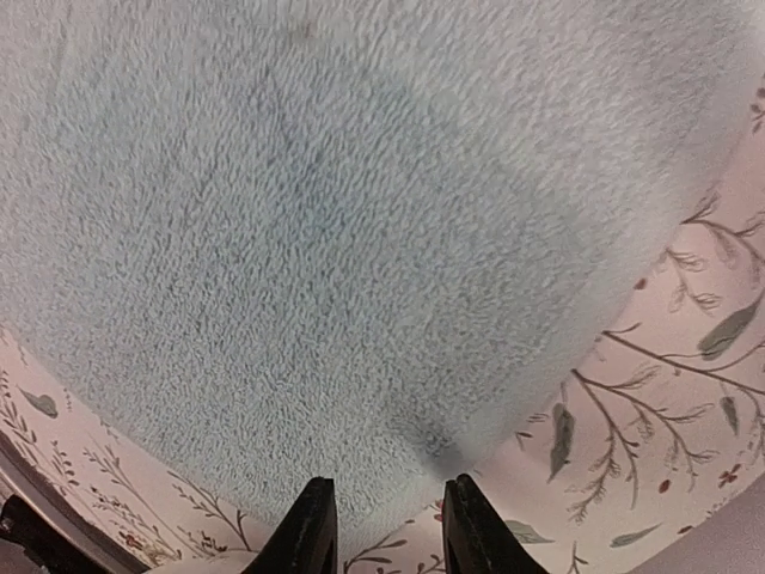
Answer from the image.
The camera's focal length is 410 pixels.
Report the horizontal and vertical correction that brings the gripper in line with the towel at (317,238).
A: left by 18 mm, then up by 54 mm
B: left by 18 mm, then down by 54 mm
A: left by 18 mm, then up by 54 mm
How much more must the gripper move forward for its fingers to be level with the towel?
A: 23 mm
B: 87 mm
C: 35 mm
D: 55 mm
C: 35 mm
